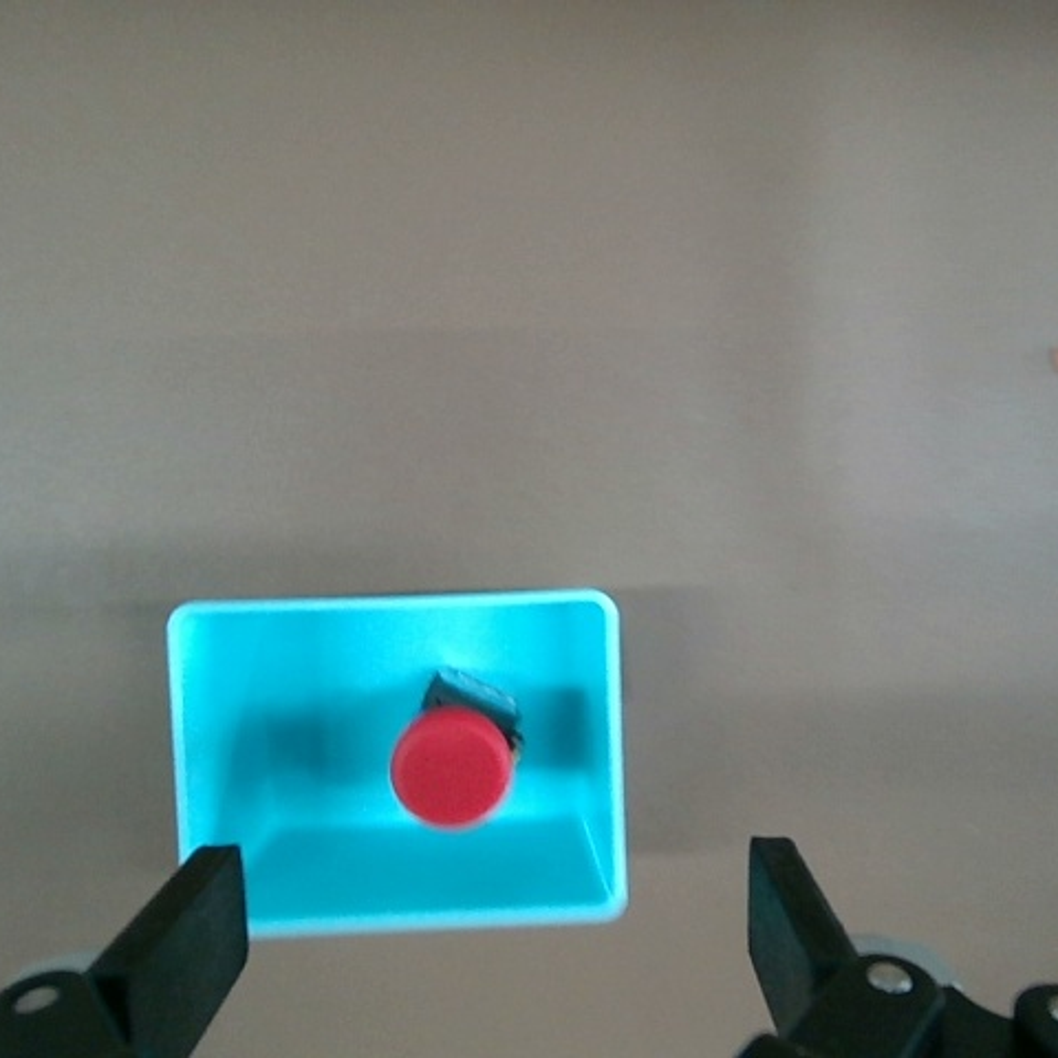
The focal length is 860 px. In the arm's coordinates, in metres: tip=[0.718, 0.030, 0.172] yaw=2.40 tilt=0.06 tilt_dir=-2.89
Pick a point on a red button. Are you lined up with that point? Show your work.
Red button: pixel (452, 761)
Going straight down, the gripper lands at: (516, 677)
Offset right in the picture: about -0.018 m
Offset up in the picture: about -0.008 m
Picture right, in the arm's axes = (cos(yaw), sin(yaw)) = (cos(2.40), sin(2.40)) = (-0.737, 0.675)
Picture up, in the arm's axes = (-sin(yaw), cos(yaw)) = (-0.675, -0.737)
Move = offset right * picture right + offset up * picture up = -0.018 * (-0.737, 0.675) + (-0.008) * (-0.675, -0.737) = (0.019, -0.006) m
Target = tip + move = (0.718, 0.030) + (0.019, -0.006) = (0.737, 0.024) m
Distance to move = sqrt(0.019^2 + (-0.006)^2) = 0.01992 m
Lined up (within 0.02 m)? 0.01992 < 0.02, so yes
